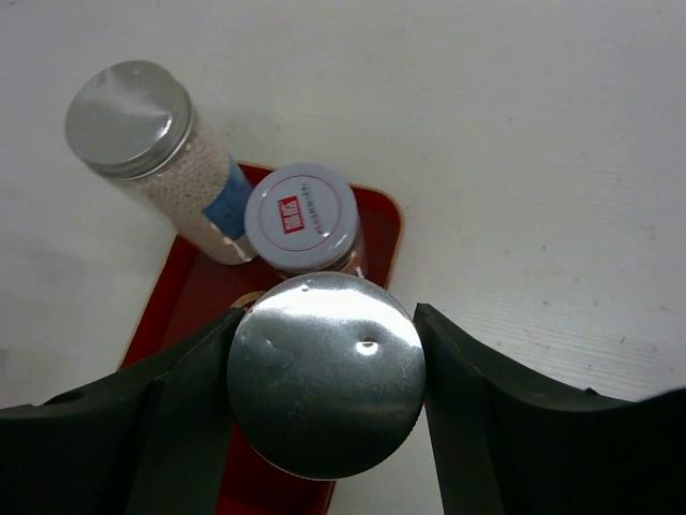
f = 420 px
[request] Taking point (579, 422) as the reference, how far behind it is point (473, 310) in depth?
[reply] 9.9 inches
[request] Estimate the real-world distance between point (579, 422) and point (473, 310).
[reply] 10.3 inches
[request] Depth ordering question: point (524, 488) in front of point (636, 134) relative to the camera?
[reply] yep
